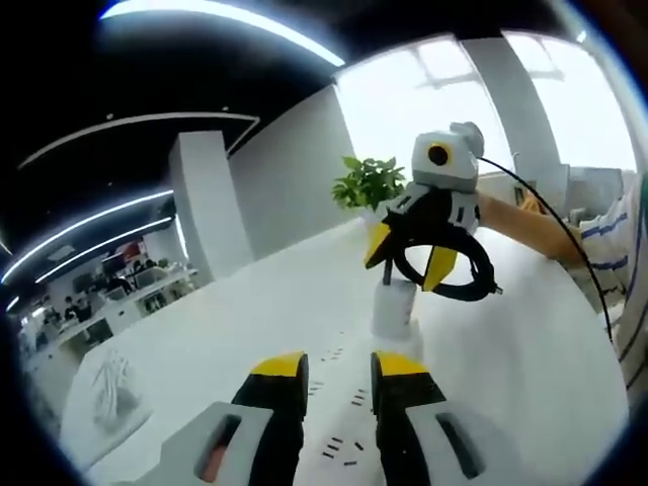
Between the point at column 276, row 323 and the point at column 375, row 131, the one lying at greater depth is the point at column 375, row 131.
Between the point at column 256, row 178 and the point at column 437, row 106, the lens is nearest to the point at column 437, row 106.
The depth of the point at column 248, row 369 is 23 cm.
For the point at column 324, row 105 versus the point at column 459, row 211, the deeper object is the point at column 324, row 105.
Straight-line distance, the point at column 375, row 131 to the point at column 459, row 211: 236 cm.
